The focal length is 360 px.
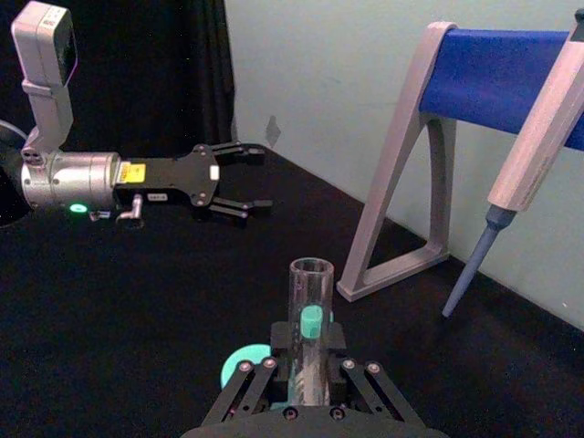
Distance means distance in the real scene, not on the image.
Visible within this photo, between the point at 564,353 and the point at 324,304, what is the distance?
0.322 metres

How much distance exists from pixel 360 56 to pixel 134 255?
0.425 meters

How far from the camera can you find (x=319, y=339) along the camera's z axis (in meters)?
0.140

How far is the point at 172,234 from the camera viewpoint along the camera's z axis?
51.0 centimetres

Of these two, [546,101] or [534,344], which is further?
[534,344]

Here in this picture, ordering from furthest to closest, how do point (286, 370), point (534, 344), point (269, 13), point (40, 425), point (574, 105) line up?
point (269, 13), point (534, 344), point (40, 425), point (574, 105), point (286, 370)

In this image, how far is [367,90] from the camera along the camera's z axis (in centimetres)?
53.7

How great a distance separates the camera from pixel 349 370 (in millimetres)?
134

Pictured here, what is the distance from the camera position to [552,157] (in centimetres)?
22.0

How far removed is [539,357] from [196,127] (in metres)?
0.887

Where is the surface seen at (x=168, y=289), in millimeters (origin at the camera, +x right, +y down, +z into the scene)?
(-138, 80, 406)

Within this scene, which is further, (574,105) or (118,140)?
(118,140)

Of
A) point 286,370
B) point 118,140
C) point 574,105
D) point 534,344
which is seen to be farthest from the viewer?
point 118,140

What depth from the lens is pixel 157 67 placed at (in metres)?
0.863

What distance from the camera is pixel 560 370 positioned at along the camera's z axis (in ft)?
1.039

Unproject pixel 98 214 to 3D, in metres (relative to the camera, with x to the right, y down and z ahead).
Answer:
(-0.203, -0.005, 0.378)

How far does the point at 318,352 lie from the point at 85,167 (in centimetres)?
29.1

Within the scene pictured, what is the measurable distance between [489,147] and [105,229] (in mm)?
517

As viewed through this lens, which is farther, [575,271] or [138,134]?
[138,134]

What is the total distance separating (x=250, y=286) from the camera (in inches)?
16.21

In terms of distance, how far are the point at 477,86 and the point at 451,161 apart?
0.114 m

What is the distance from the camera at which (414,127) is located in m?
0.324

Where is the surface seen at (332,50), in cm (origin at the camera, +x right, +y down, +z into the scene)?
(6.9, -27.2, 57.7)
